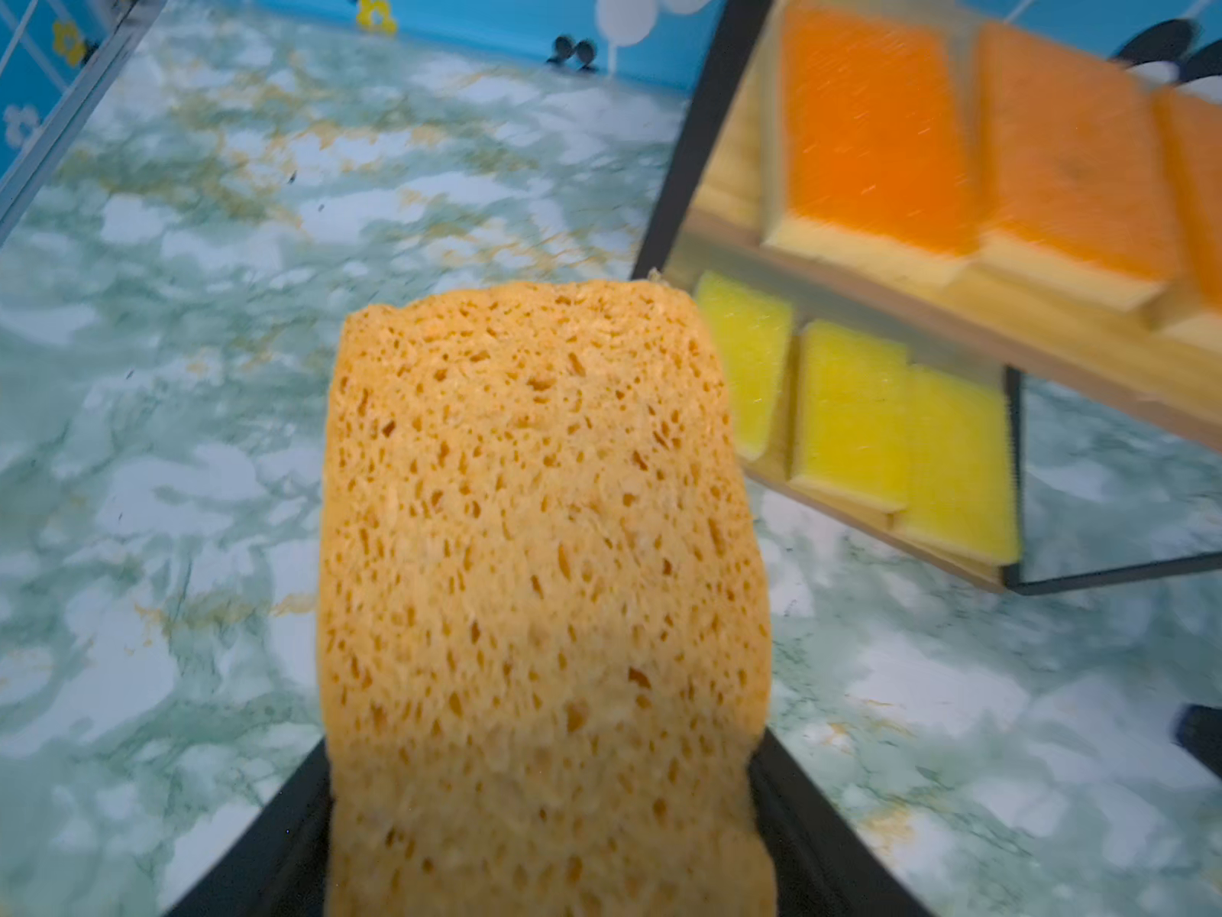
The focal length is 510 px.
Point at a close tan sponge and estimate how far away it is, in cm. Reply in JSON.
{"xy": [542, 625], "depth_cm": 7.0}
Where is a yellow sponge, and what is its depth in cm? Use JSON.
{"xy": [853, 367], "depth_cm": 35.0}
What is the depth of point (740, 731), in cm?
7.1
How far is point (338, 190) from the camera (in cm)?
40.2
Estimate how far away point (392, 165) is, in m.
0.42
